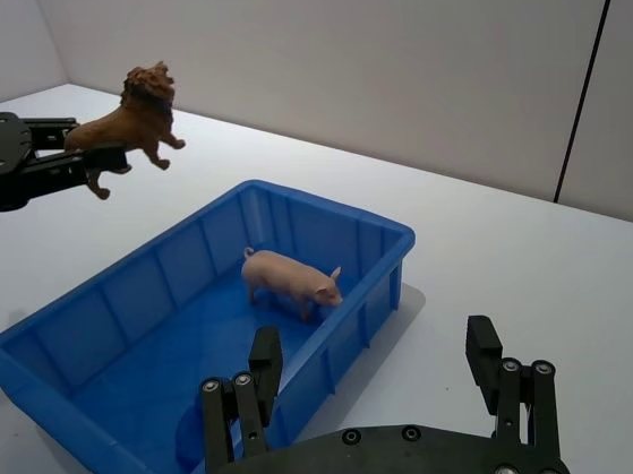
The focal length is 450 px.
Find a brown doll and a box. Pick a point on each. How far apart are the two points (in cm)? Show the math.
Brown doll: at (139, 125), depth: about 30.9 cm
Box: at (107, 365), depth: about 33.3 cm
Difference across the image: about 18.0 cm
Depth difference = 33.3 - 30.9 = 2.4 cm
Distance = sqrt(difference across the image^2 + depth difference^2) = sqrt(18.0^2 + 2.4^2) = 18.2 cm
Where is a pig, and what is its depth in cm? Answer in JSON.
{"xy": [267, 269], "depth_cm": 35.6}
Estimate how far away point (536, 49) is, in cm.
44.8
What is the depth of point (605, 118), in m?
0.45
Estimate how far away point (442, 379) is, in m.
0.32
